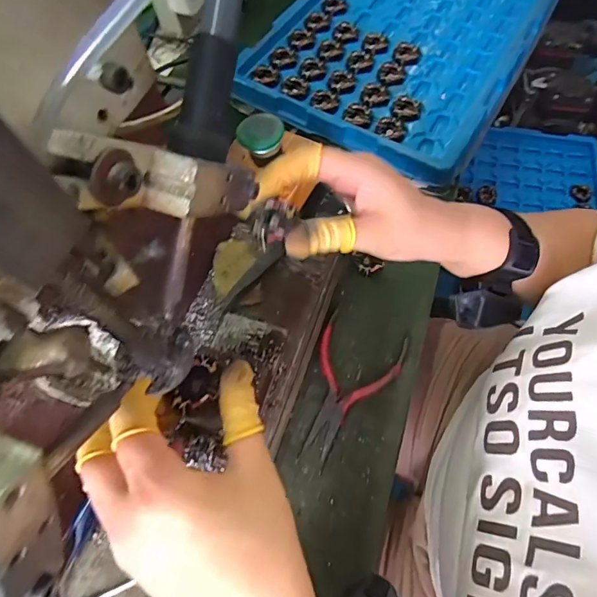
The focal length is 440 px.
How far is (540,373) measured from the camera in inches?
10.83

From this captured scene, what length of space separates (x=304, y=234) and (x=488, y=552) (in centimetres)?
21.8

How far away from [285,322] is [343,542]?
0.520ft

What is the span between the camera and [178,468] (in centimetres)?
20.8

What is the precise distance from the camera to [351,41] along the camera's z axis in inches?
19.17

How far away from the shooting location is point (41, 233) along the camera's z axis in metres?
0.093

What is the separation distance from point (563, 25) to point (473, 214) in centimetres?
77.0

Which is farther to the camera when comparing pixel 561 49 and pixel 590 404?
pixel 561 49

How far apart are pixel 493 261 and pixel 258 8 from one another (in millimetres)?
500

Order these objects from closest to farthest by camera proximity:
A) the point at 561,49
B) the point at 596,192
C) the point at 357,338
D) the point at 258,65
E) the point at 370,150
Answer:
the point at 357,338
the point at 370,150
the point at 258,65
the point at 596,192
the point at 561,49

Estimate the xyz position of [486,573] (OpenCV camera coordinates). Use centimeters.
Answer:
(10.9, 15.7, 26.2)

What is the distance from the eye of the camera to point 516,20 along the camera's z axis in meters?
0.485

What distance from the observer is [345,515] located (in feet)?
1.090

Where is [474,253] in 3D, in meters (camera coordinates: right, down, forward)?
(0.129, -0.033, 0.307)

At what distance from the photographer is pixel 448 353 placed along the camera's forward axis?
490 millimetres

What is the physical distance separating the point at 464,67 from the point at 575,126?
1.550ft

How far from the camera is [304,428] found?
35.5 cm

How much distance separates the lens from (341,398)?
354 mm

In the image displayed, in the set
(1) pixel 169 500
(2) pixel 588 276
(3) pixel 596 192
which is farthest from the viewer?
(3) pixel 596 192

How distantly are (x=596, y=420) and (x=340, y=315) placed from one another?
0.204m

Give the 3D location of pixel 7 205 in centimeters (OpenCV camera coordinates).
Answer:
(-5.3, -1.7, 8.4)

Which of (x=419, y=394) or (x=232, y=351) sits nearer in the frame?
(x=232, y=351)

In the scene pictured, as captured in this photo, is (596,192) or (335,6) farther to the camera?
(596,192)
